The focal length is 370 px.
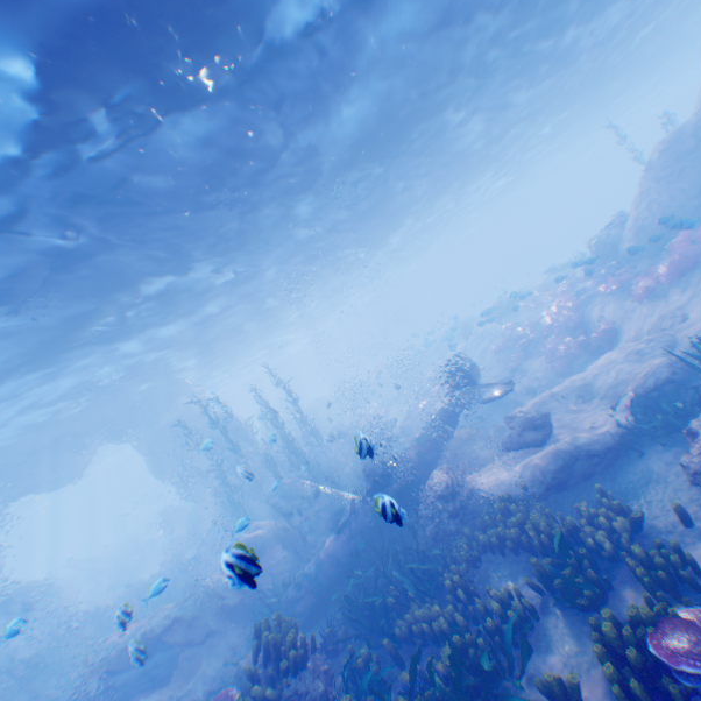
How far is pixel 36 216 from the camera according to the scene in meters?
9.33

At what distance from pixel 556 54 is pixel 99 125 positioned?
21.2 meters

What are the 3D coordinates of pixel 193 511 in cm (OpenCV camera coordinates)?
(-1360, 1405, 3223)

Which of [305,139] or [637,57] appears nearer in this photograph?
[305,139]

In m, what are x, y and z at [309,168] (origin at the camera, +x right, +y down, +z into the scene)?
(-1.62, -7.15, 14.79)

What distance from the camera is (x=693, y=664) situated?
12.9 ft

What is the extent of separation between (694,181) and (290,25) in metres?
17.6

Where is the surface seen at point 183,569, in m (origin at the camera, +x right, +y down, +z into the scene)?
(-9.66, 12.72, 21.40)

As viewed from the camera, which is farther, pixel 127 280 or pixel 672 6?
pixel 672 6

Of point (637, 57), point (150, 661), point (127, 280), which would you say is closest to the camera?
point (150, 661)

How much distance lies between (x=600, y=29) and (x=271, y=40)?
20.0m

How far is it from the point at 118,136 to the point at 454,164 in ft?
72.1

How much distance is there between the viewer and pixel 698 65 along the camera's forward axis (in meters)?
46.4

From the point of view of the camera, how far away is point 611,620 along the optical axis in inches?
198

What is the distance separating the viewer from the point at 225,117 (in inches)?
394

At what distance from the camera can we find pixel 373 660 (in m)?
7.14

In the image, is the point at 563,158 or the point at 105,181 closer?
the point at 105,181

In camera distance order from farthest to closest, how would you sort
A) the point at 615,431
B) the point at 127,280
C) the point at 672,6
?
the point at 672,6
the point at 127,280
the point at 615,431

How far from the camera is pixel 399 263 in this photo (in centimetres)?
5013

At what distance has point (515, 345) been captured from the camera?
24.1m

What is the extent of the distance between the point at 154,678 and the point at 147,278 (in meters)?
13.9

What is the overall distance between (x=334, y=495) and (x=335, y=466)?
5.24m

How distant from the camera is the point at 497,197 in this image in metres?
47.8
